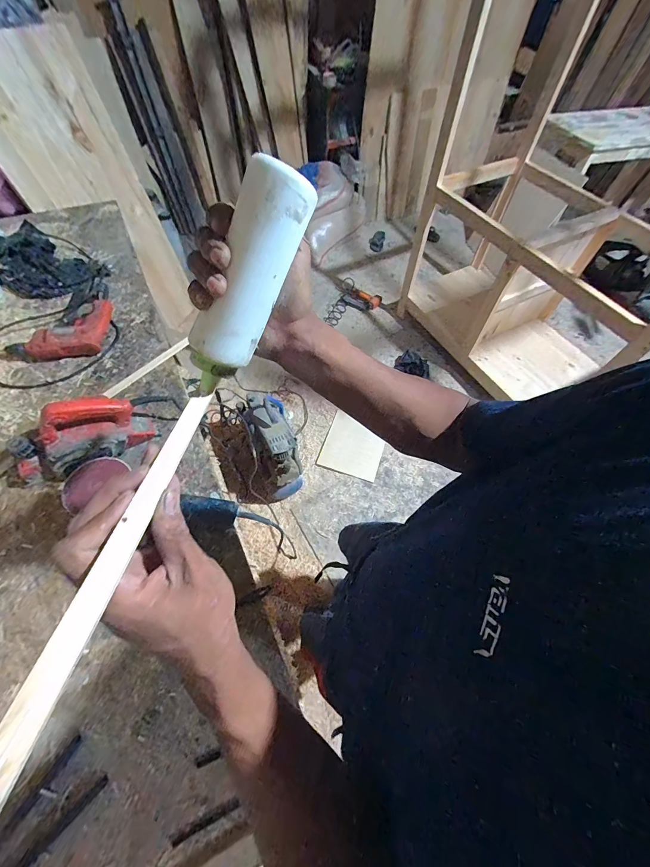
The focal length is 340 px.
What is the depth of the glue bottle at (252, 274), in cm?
26.2
